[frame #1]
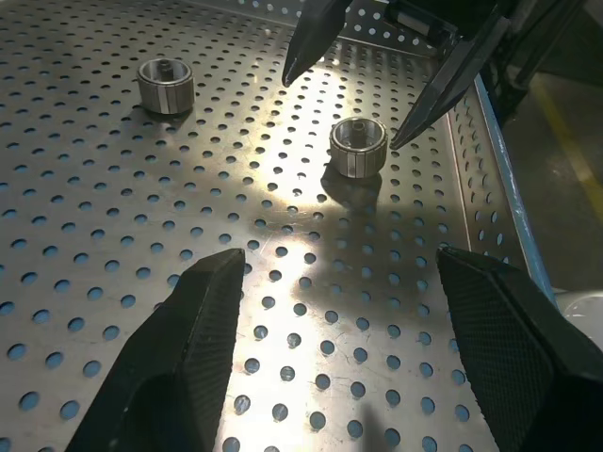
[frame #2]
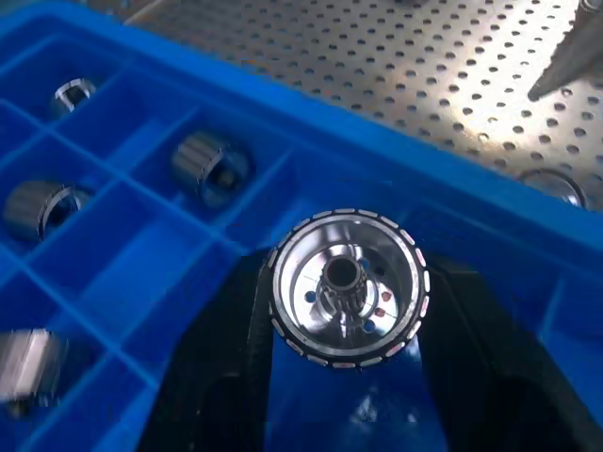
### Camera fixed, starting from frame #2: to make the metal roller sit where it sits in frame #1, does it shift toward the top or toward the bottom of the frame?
toward the top

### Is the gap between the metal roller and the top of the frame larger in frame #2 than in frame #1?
yes

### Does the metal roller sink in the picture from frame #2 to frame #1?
no

